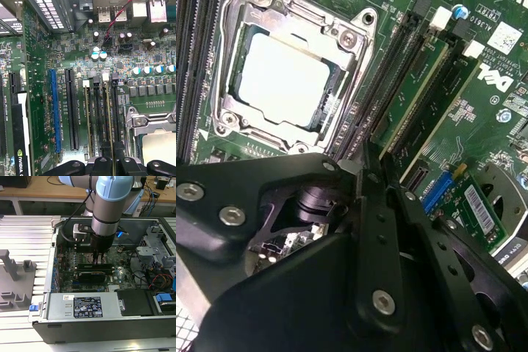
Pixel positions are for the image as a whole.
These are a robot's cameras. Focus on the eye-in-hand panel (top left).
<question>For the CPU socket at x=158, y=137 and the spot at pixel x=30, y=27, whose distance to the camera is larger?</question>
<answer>The CPU socket at x=158, y=137</answer>
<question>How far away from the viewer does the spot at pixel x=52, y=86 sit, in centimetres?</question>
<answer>Roughly 18.0 centimetres</answer>
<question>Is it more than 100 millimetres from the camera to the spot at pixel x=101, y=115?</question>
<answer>Yes</answer>
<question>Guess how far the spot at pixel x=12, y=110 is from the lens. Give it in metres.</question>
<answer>Roughly 0.122 metres</answer>
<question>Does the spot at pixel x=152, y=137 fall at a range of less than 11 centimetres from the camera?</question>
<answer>No</answer>
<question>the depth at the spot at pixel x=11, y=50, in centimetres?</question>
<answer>Roughly 19.3 centimetres</answer>
